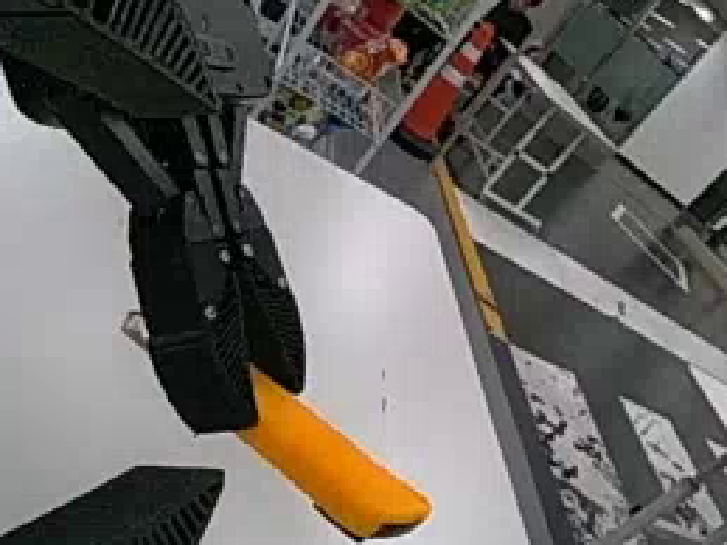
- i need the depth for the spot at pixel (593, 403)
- The spot at pixel (593, 403) sits about 2.541 metres away.
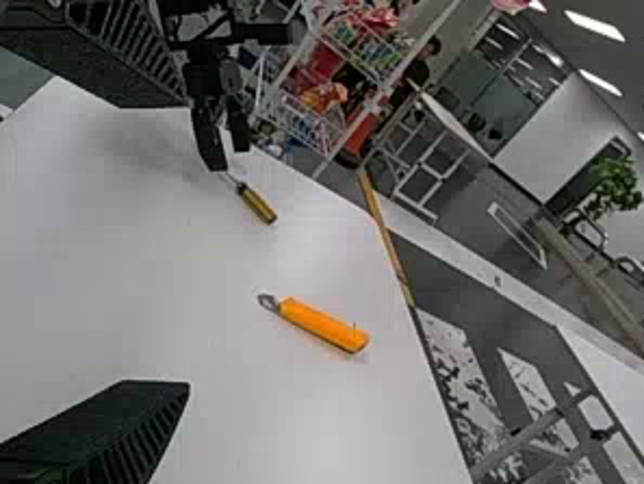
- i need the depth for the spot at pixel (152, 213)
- The spot at pixel (152, 213) sits about 0.566 metres away.
